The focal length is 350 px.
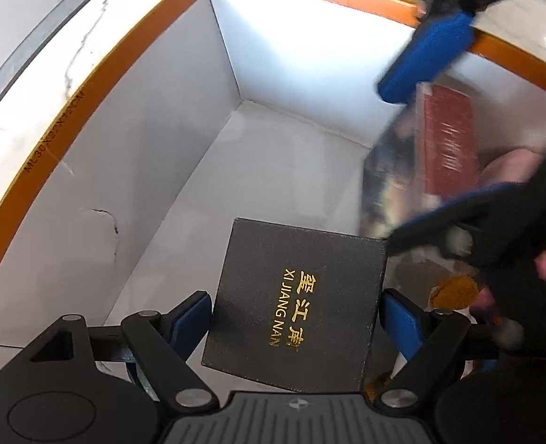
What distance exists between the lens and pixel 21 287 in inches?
6.13

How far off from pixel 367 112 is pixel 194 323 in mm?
156

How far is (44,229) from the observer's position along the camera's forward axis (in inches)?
6.38

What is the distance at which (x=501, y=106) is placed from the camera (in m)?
0.136

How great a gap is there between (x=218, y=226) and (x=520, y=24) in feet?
1.136

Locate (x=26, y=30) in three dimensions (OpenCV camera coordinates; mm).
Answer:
(-1110, -823, 1084)

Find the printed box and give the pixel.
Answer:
(452, 143)

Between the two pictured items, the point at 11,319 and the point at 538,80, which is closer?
the point at 538,80

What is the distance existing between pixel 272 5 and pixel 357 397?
7.02 inches

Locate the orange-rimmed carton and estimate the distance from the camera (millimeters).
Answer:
[86, 87], 151 millimeters

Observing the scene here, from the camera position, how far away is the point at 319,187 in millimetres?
214

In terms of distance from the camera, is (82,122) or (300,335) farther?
(82,122)

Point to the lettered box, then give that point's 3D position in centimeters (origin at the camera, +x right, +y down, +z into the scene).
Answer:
[297, 303], at (0.9, 3.2, 13.6)

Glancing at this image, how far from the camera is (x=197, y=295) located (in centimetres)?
13.5

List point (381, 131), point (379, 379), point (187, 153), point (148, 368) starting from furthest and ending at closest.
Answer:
point (187, 153), point (381, 131), point (379, 379), point (148, 368)

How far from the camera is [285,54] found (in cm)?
19.0

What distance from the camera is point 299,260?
5.52 inches

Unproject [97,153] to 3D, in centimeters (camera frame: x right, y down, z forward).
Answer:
(-9.8, -3.7, 17.6)

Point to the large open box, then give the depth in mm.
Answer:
(77, 162), 166 mm

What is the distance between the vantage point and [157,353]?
0.078 metres

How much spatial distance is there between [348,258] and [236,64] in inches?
6.22
